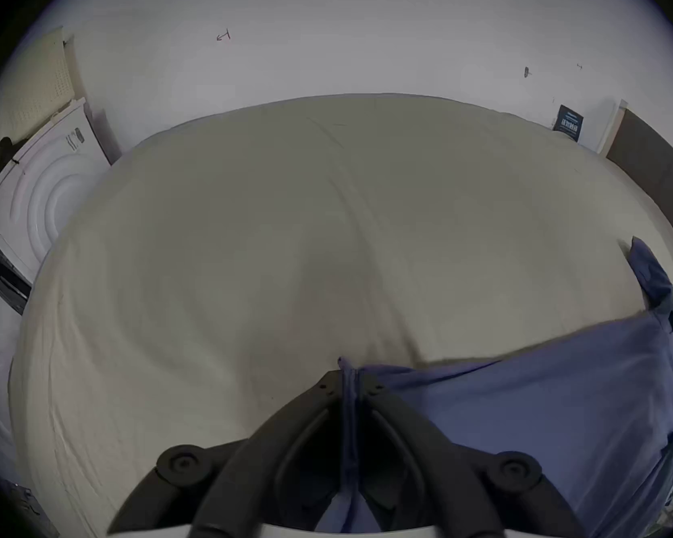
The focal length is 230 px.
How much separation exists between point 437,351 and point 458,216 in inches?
5.06

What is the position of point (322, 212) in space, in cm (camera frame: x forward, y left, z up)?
(19.8, 1.3, 5.0)

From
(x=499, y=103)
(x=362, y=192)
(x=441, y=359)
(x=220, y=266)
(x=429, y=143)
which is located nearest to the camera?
(x=441, y=359)

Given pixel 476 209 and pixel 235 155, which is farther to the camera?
pixel 235 155

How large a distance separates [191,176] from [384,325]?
1.090 feet

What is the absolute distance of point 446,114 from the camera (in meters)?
0.398

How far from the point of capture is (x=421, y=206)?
196 millimetres

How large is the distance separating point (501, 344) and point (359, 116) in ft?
1.379

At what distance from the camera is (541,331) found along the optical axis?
0.385 feet

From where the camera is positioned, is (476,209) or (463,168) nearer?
(476,209)

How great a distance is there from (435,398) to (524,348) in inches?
2.90

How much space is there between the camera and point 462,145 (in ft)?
0.935

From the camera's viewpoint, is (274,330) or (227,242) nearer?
(274,330)

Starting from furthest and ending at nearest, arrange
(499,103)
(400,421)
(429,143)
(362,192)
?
(499,103), (429,143), (362,192), (400,421)

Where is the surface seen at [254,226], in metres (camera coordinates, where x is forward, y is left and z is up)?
(0.195, 0.073, 0.038)

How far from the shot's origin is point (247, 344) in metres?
0.132

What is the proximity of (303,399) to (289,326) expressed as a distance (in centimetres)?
6.1

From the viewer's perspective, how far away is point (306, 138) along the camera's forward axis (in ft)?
1.015

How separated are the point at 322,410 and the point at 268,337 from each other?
0.072m

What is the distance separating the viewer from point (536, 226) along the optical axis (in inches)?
7.00

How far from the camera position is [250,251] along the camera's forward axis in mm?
177

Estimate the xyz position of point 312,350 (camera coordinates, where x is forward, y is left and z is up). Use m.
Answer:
(0.128, 0.014, -0.048)

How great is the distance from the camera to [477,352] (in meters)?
0.117
